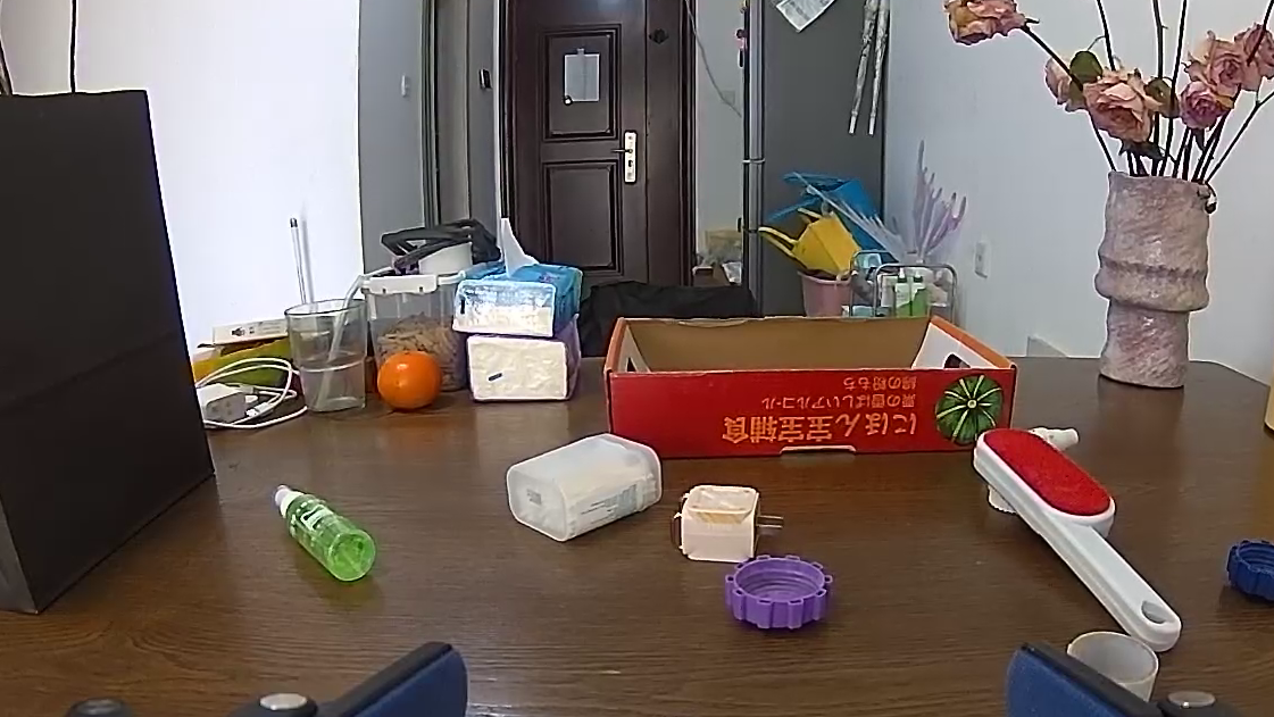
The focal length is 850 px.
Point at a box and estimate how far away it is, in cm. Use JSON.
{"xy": [689, 388], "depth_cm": 64.8}
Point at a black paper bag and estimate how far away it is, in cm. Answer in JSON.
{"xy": [39, 408], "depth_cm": 40.5}
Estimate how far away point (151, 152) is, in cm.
53.1
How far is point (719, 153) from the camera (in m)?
4.941
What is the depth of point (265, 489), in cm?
60.1
